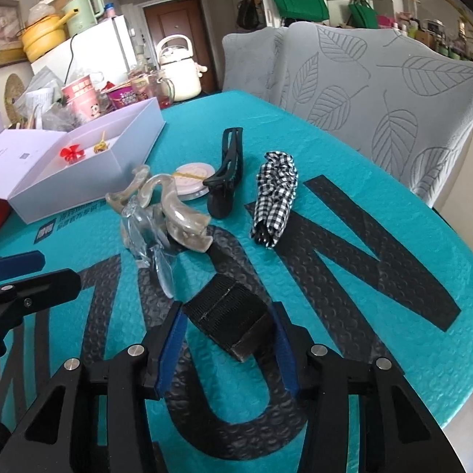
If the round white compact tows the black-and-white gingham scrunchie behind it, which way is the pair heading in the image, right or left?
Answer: left
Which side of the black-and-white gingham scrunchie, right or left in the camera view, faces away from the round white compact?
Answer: right
